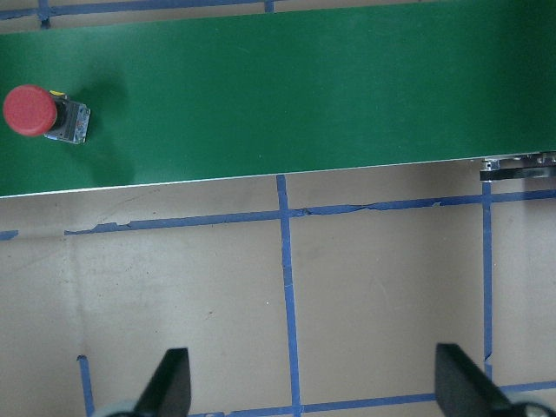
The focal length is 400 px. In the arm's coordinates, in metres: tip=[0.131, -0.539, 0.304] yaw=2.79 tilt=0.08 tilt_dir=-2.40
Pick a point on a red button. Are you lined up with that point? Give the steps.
Red button: at (29, 108)
Spot straight below the gripper: (281, 248)
Offset right in the picture ≈ -0.201 m
Offset up in the picture ≈ 0.136 m
Picture right, in the arm's axes = (cos(yaw), sin(yaw)) = (cos(2.79), sin(2.79)) = (-0.939, 0.344)
Picture up, in the arm's axes = (-sin(yaw), cos(yaw)) = (-0.344, -0.939)
Move = offset right × picture right + offset up × picture up = -0.201 × (-0.939, 0.344) + 0.136 × (-0.344, -0.939) = (0.142, -0.197) m
Goal = tip + move = (0.131, -0.539) + (0.142, -0.197) = (0.273, -0.736) m
Distance to move = √(0.142² + (-0.197)²) = 0.243 m
Lined up (within 0.02 m)? 0.243 ≥ 0.02, so no
